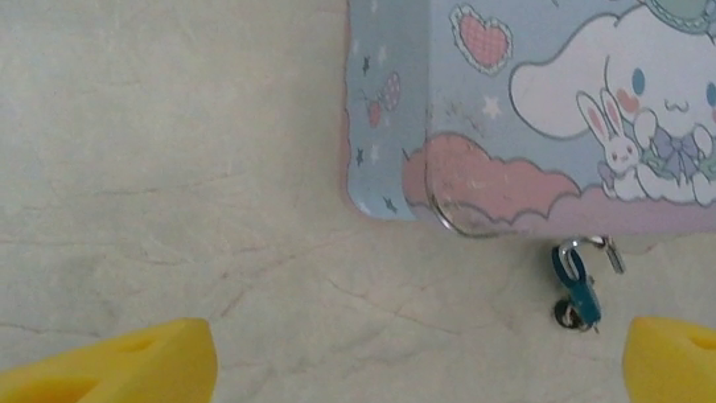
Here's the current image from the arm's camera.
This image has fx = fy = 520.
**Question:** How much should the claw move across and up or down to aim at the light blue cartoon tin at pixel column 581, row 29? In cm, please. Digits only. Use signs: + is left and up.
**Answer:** [-4.7, 3.8]

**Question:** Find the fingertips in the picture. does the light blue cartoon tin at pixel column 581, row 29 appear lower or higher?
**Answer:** higher

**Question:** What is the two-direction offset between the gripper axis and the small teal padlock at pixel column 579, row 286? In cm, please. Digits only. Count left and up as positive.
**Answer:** [-7.0, -7.7]

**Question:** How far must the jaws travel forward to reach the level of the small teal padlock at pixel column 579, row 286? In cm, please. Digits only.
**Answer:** 10.5

